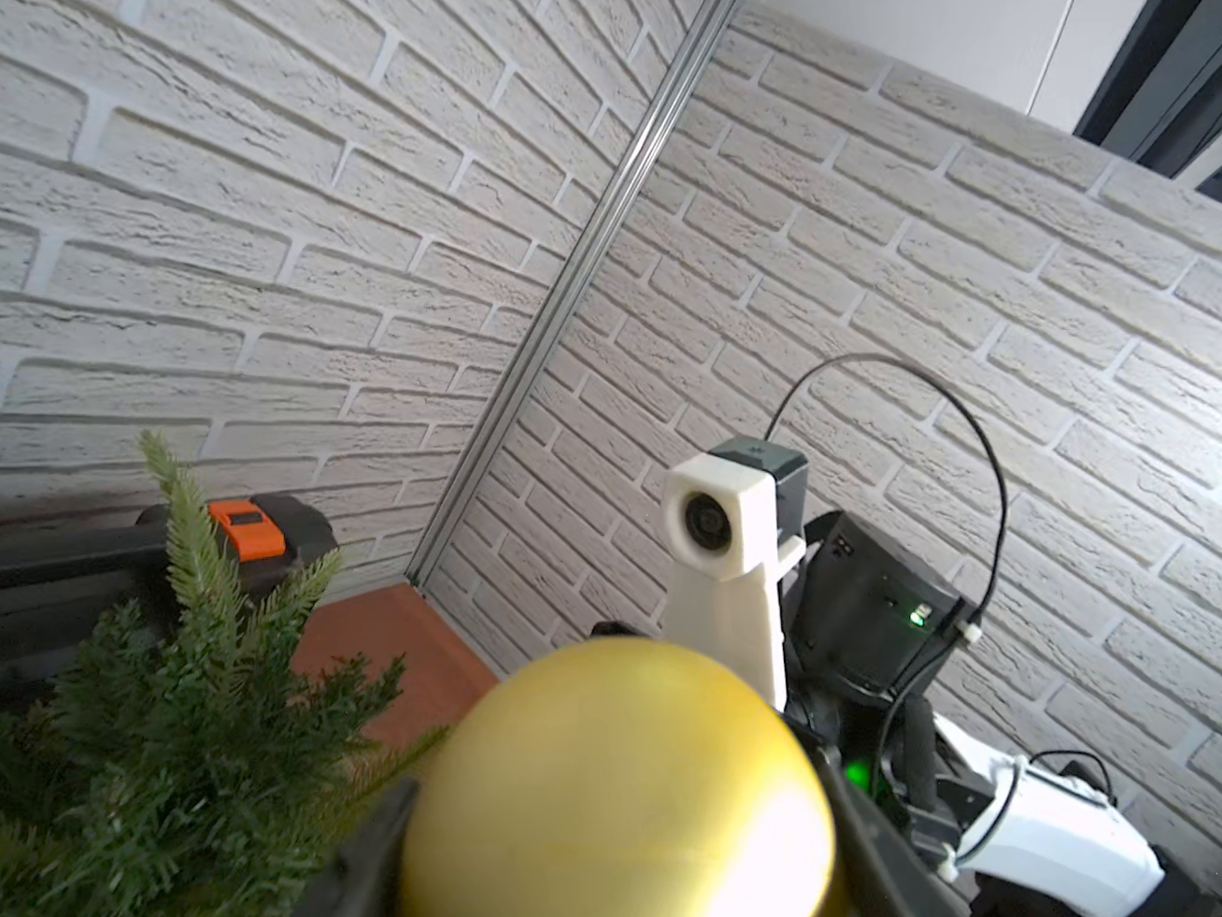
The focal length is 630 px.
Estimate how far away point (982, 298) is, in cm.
72.7
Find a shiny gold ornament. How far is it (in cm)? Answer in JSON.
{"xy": [622, 841], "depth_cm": 6.9}
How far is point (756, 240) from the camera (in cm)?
83.1
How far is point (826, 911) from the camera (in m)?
0.07
